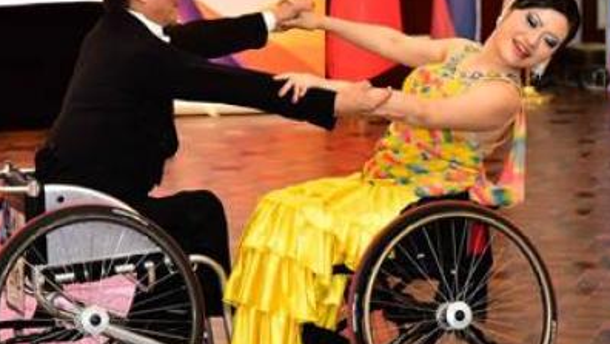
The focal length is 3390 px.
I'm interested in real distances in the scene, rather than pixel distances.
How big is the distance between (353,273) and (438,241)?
195mm

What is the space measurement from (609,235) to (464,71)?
316 centimetres

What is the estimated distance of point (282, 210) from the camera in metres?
7.45

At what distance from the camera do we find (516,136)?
7718 mm

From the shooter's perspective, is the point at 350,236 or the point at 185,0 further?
the point at 185,0

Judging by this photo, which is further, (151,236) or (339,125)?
(339,125)

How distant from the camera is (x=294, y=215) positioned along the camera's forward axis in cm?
739

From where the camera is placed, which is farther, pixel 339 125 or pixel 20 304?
pixel 339 125

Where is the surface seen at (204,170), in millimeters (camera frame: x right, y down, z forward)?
(-385, -6, 12931)

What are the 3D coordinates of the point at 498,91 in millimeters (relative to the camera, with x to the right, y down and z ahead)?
(428, -177, 7491)

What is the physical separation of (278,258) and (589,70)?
9.26 metres

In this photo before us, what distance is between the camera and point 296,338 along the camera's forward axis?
24.2 ft

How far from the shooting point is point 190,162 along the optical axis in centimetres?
1322

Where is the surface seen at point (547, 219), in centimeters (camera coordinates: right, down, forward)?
(80, 16, 1116)

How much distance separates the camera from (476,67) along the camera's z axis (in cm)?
767

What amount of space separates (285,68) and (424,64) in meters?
7.31

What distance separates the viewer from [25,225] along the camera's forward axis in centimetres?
694

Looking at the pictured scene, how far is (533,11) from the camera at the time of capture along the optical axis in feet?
25.0

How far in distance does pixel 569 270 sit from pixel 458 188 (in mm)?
2388

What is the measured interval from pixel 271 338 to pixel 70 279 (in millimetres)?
493

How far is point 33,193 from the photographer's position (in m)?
7.17
